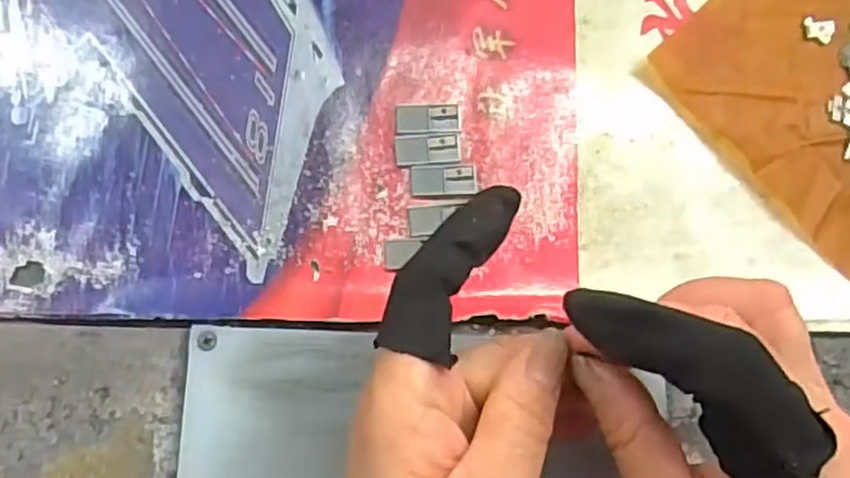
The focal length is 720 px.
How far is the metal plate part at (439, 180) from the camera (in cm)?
31.4
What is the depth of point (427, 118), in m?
0.315
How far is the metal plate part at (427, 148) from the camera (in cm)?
31.4
